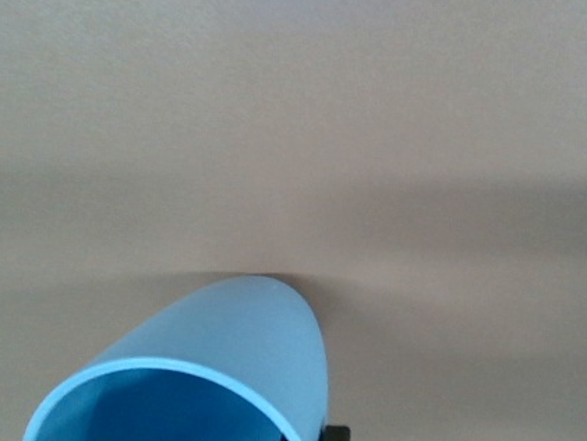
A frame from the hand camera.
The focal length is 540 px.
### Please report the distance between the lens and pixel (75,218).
23.8 cm

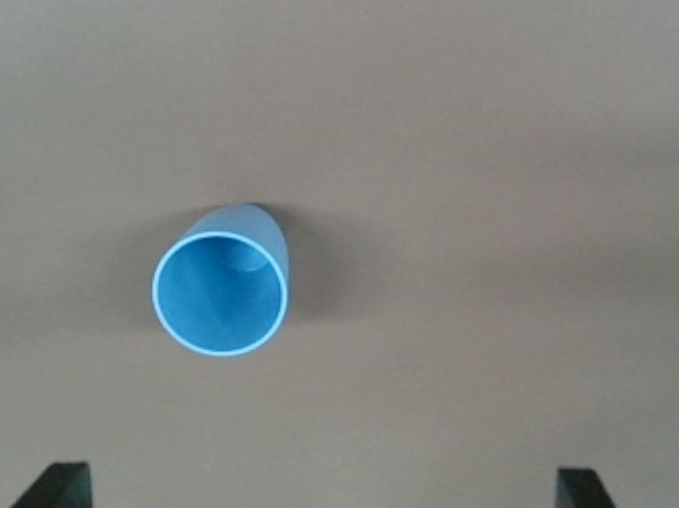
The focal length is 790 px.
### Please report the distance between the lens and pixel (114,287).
58.3 cm

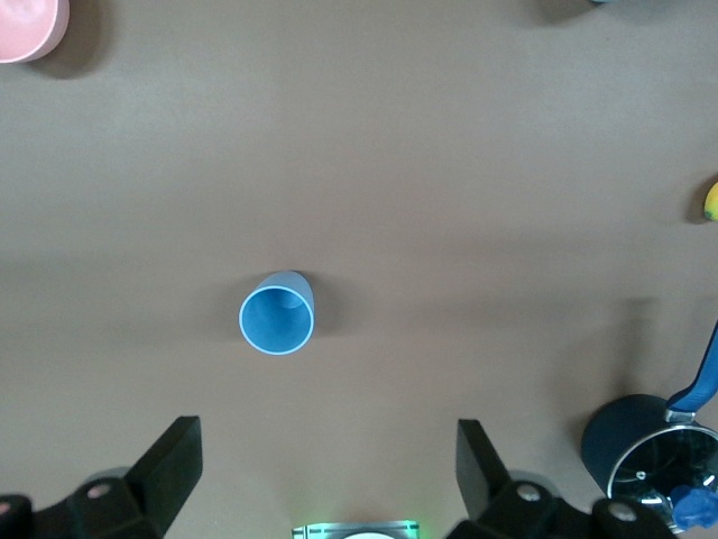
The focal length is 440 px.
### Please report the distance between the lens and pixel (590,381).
61.3 cm

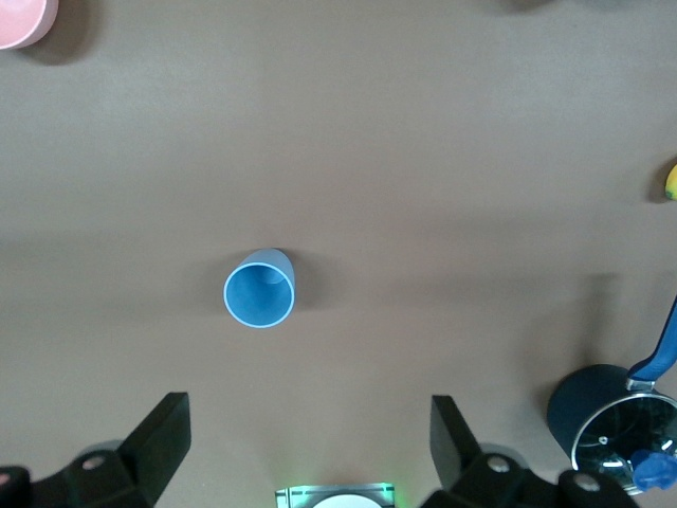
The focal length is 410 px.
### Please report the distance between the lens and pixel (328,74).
48.8 cm

